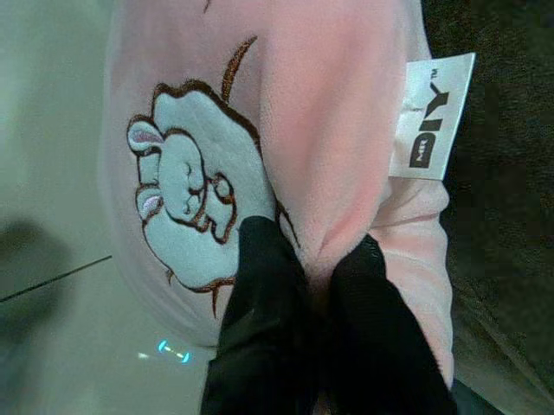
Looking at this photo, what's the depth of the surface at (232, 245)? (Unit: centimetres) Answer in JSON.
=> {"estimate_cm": 11.4}
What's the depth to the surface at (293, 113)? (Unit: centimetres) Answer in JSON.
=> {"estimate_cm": 7.5}
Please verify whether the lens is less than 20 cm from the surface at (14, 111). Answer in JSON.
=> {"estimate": false}
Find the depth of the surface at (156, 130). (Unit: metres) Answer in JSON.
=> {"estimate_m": 0.132}
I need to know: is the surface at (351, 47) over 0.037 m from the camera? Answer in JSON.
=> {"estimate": true}
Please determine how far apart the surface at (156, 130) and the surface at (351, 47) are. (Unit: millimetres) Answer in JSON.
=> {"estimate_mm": 87}
